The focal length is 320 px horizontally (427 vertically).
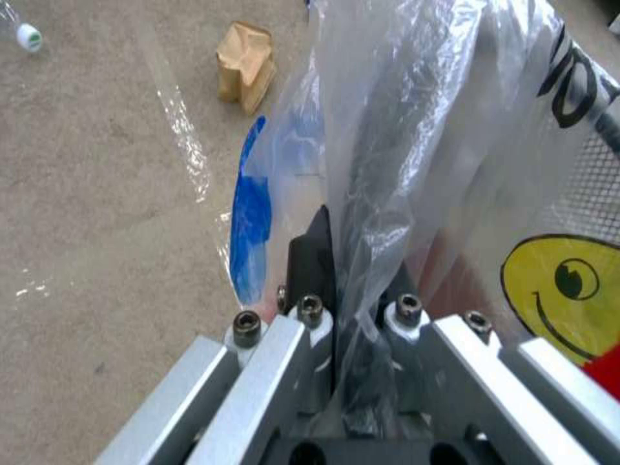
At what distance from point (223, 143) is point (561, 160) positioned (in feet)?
1.90

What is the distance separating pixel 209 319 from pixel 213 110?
33.3 centimetres

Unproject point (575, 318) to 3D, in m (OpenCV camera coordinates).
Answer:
(0.149, 0.037, 0.175)

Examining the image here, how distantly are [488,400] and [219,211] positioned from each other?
1.841 ft

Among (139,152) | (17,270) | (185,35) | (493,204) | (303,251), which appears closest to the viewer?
(303,251)

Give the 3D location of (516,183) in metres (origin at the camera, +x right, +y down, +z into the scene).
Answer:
(0.109, -0.018, 0.165)

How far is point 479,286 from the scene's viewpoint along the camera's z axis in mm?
190

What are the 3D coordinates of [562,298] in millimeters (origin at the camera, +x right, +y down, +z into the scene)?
(142, 29, 176)

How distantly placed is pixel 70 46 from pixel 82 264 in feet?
1.12

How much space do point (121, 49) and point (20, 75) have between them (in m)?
0.17

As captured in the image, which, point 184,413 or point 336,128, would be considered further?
point 336,128

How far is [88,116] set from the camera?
0.56 metres

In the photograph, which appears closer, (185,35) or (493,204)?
(493,204)

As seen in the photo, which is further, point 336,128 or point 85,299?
point 85,299

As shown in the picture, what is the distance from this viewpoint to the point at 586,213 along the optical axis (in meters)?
0.17

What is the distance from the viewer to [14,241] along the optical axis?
17.75 inches

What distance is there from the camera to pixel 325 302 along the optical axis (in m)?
0.10

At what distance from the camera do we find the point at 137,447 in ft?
0.19

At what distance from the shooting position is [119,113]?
57.9 cm

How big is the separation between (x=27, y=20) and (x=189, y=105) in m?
0.30

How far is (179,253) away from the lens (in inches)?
20.89

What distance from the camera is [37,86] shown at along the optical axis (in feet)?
1.78

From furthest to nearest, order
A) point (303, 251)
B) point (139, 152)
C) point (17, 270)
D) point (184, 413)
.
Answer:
point (139, 152)
point (17, 270)
point (303, 251)
point (184, 413)
